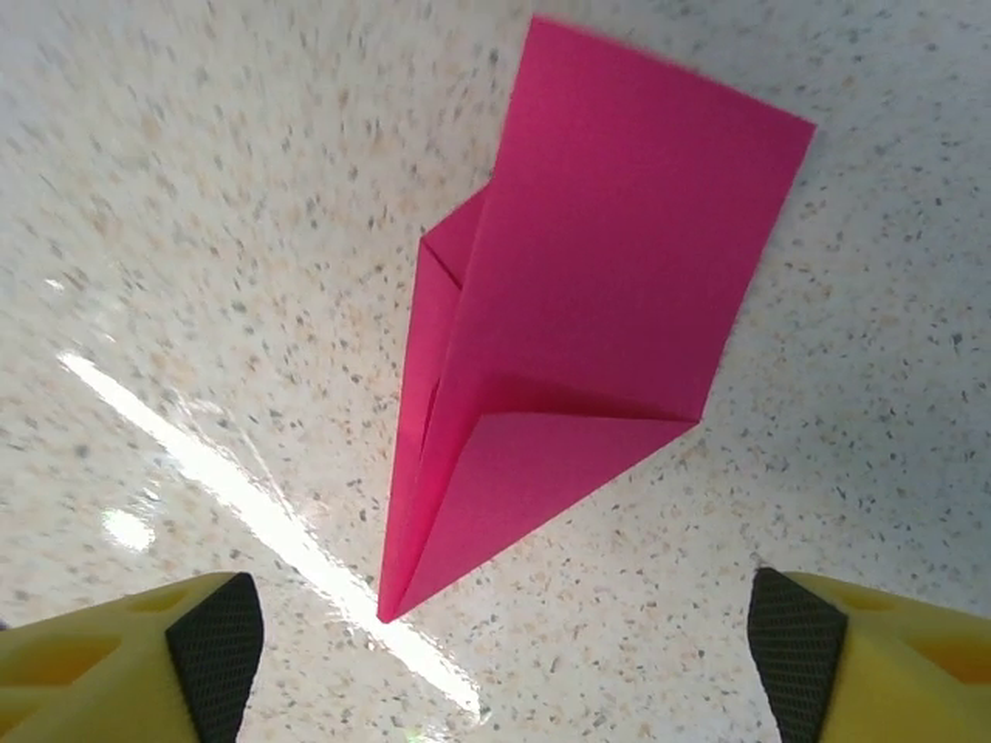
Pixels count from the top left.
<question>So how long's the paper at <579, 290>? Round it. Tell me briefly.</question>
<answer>The overall length of the paper at <579, 290> works out to 18 cm.</answer>
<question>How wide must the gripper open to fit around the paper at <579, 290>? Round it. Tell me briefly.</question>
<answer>The true width of the paper at <579, 290> is 11 cm.</answer>
